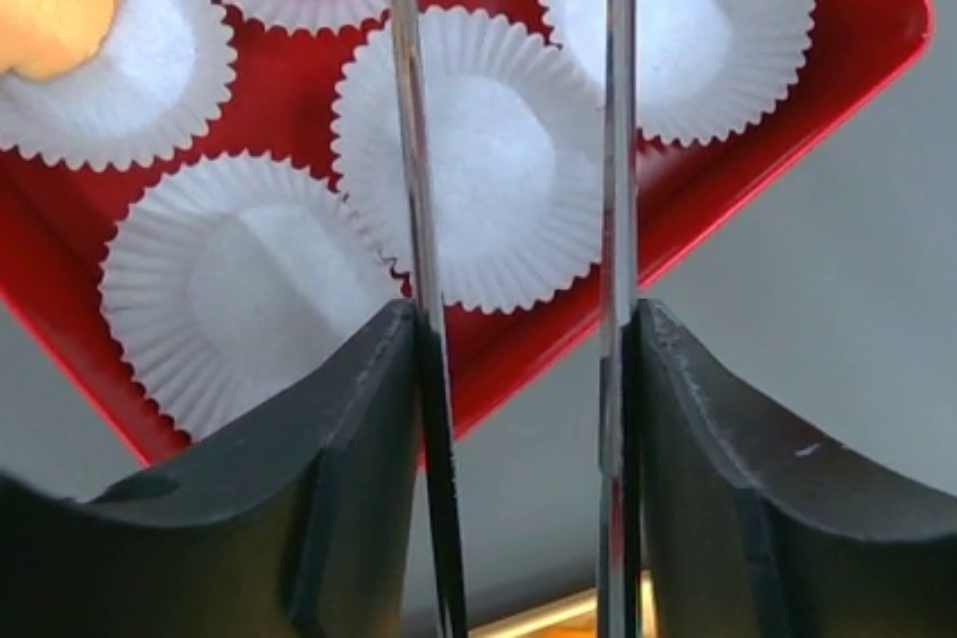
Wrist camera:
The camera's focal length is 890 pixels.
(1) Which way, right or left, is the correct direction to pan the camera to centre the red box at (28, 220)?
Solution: left
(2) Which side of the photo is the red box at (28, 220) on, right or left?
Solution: left
